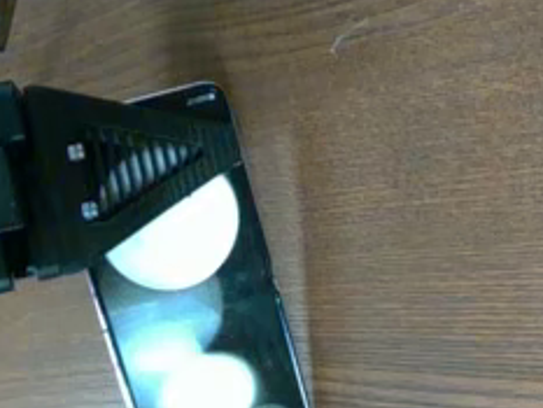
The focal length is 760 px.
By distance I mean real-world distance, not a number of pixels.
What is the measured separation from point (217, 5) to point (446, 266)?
0.148 meters

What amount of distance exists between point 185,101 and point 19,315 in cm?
20.5

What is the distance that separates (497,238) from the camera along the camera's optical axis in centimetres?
27.1

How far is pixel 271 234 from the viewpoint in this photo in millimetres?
328

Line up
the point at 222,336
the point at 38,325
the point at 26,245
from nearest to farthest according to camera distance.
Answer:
the point at 26,245
the point at 222,336
the point at 38,325

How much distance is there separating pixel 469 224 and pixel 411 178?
0.028m

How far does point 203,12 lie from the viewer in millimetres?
334

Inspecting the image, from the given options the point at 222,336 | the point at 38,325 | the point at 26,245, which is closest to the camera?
the point at 26,245

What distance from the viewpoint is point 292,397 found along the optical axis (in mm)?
307

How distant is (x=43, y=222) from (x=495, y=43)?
0.167 metres

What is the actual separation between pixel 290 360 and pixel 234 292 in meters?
0.036

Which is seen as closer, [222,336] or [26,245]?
[26,245]

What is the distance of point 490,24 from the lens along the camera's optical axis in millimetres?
264

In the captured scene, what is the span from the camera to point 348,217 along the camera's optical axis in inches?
12.02

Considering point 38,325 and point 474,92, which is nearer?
point 474,92

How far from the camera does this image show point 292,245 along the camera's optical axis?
1.059ft

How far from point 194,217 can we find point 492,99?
0.120 m

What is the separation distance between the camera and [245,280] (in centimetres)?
30.2

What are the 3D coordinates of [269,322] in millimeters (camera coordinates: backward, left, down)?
(-304, 1, 48)

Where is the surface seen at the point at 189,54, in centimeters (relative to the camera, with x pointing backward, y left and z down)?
(-34.2, 3.6, -6.7)

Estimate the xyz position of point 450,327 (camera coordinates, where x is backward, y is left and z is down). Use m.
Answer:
(-0.285, -0.068, 0.047)

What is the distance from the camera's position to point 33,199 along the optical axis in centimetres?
25.3

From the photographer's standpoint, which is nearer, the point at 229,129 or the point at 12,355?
the point at 229,129
